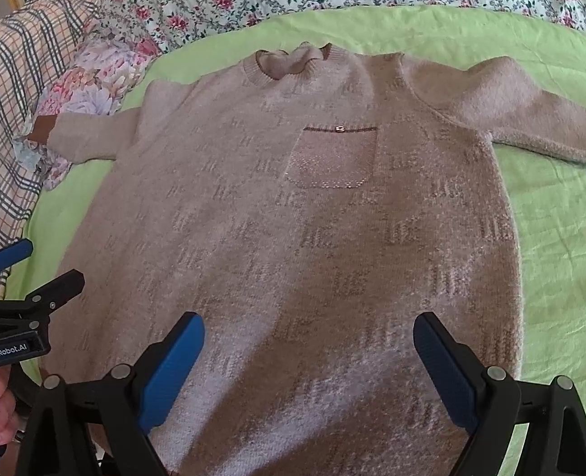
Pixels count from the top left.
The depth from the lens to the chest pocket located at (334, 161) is 10 in.
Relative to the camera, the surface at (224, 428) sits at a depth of 5 in.
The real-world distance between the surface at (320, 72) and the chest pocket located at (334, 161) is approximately 6 in.
